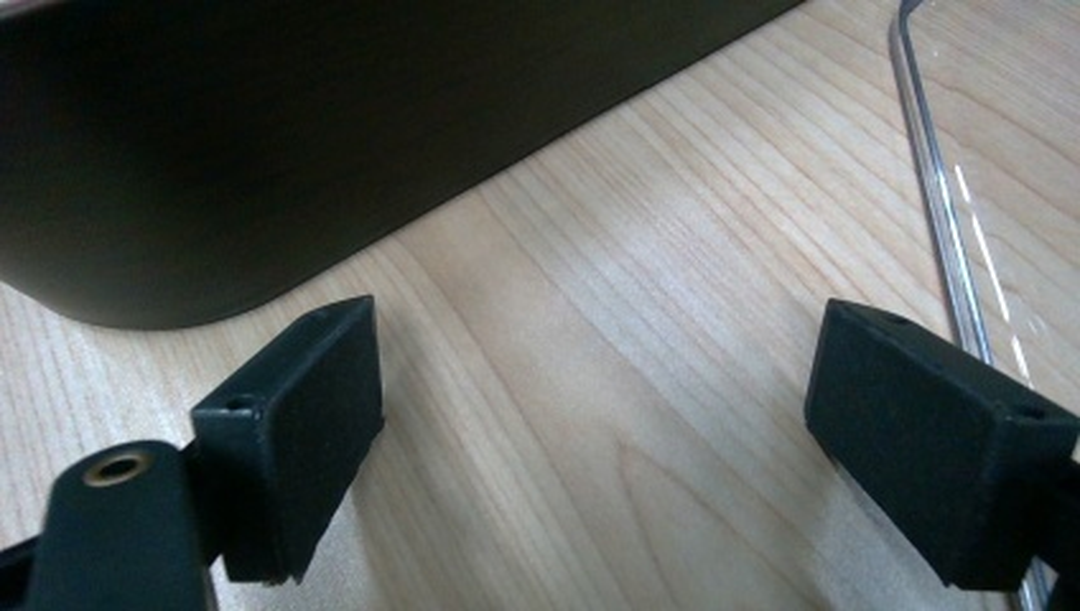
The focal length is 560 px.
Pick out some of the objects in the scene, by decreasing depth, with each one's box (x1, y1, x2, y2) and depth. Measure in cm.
- clear plastic tray: [892, 0, 1080, 412]; 14.0 cm
- black plastic box: [0, 0, 795, 328]; 7.6 cm

